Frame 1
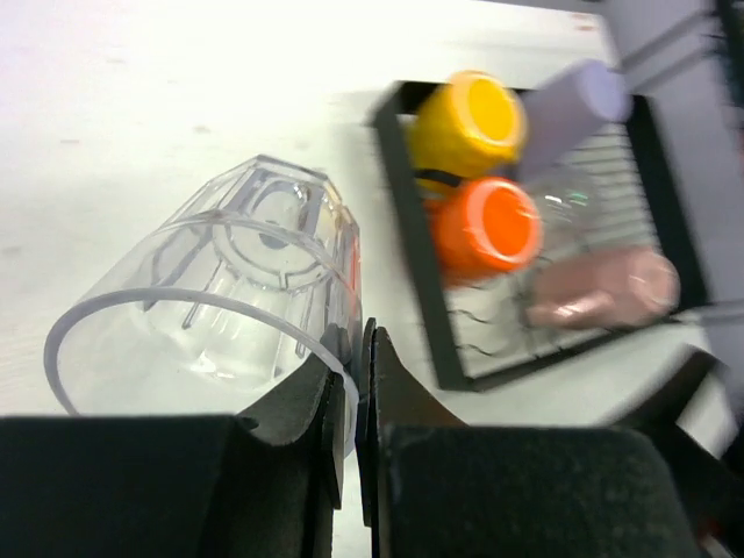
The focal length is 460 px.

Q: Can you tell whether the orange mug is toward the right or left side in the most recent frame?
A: right
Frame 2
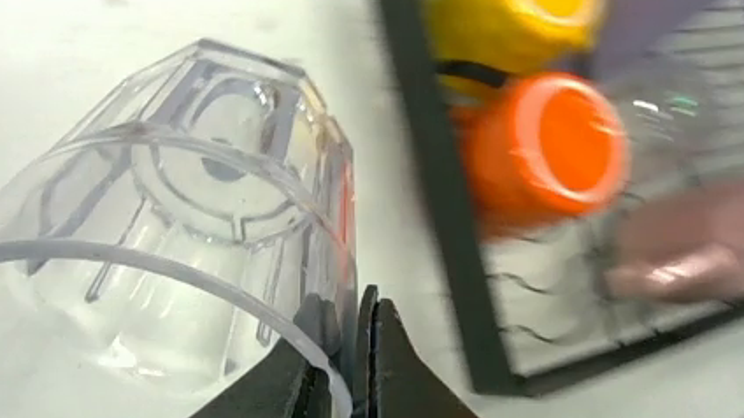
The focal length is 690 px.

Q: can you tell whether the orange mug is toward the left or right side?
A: right
